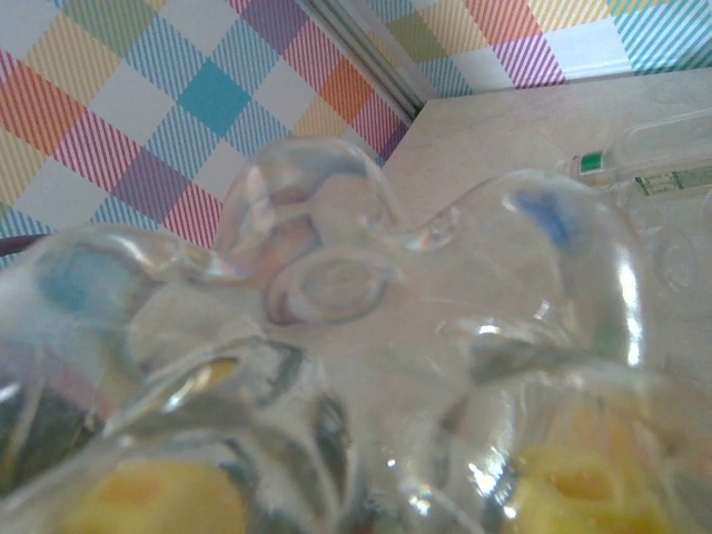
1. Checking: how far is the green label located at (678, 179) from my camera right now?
15.0 inches.
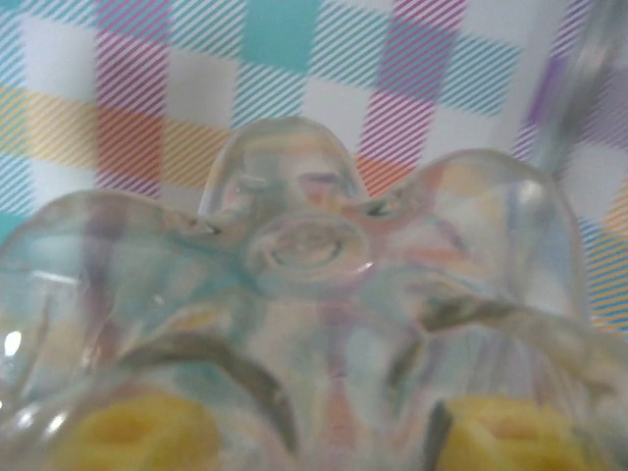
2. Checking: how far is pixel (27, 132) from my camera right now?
20.0 inches.
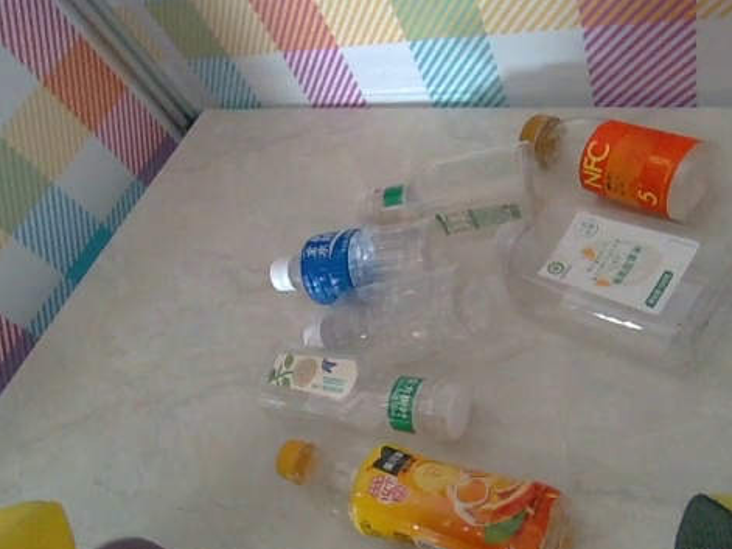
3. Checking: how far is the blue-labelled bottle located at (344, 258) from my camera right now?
20.0 inches.
